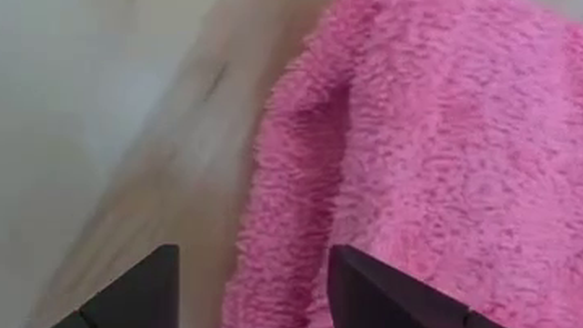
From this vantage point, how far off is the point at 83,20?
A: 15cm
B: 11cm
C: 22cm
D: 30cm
B
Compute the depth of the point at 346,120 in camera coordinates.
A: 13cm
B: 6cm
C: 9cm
A
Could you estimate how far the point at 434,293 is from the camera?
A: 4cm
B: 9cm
B
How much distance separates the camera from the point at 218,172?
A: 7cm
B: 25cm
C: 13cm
C
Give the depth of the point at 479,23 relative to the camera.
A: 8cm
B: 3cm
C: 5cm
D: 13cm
D
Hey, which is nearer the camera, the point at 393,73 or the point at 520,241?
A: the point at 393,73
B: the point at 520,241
A
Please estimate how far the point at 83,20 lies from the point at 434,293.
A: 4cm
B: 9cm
B
